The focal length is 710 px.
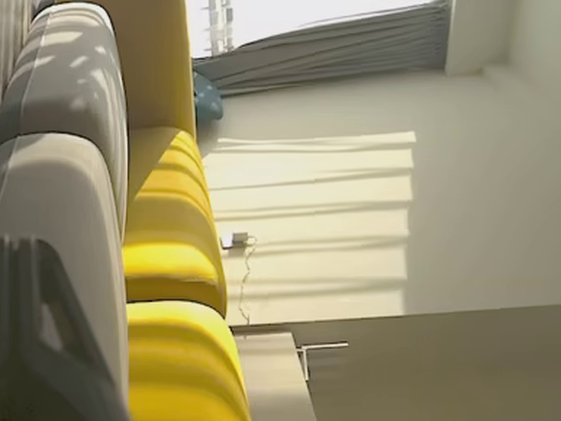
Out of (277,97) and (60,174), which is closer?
(60,174)

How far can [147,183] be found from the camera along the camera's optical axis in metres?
2.675

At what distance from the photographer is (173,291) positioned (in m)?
2.224

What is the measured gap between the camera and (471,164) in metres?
3.564

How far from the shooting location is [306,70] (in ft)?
14.092

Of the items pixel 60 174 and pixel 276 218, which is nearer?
pixel 60 174

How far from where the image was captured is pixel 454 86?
428.9 centimetres

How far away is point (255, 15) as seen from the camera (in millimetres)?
4144

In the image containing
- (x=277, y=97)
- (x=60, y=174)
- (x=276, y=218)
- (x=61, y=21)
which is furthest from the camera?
(x=277, y=97)

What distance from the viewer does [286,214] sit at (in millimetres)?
3162

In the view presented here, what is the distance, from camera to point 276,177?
3420mm

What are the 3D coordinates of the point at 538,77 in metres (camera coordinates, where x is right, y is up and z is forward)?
(1.233, 0.675, 4.129)

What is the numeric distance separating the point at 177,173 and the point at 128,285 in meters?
0.697

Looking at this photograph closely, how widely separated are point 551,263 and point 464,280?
0.342 metres

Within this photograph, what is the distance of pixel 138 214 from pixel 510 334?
1.323 meters

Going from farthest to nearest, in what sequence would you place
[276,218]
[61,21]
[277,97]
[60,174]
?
[277,97] → [276,218] → [61,21] → [60,174]

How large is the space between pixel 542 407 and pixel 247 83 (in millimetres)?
2266

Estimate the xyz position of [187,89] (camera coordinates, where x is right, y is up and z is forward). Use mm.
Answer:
(-389, 528, 3142)

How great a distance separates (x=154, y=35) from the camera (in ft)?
9.955

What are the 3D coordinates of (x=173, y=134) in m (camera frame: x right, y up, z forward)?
(-0.441, 0.323, 3.058)

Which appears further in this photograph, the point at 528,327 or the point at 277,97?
the point at 277,97

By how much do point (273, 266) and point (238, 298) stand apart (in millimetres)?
243

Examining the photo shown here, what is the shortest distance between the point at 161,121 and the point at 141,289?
1.146 meters
